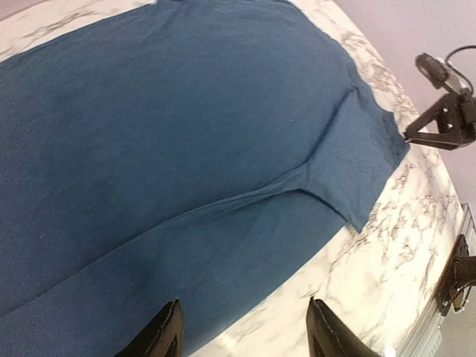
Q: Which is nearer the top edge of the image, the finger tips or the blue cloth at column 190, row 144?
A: The blue cloth at column 190, row 144
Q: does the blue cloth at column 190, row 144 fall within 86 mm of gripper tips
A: No
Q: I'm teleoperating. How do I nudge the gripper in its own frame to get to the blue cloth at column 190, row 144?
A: 52 mm left; 21 mm up; 172 mm forward
